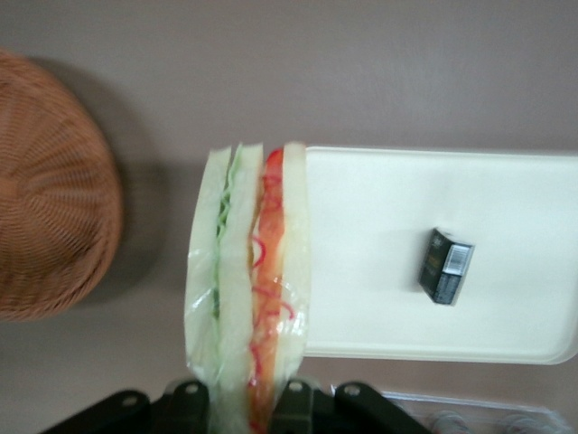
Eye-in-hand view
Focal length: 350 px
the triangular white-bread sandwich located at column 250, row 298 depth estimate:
0.126 metres
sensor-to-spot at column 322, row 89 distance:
0.381 metres
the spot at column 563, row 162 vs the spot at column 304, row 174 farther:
the spot at column 563, row 162
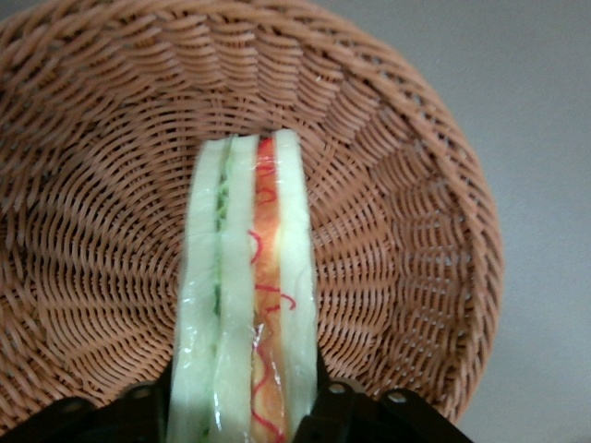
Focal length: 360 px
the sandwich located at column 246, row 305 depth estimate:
0.124 metres
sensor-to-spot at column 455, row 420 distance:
0.190 metres
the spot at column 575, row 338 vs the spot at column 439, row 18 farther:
the spot at column 575, row 338
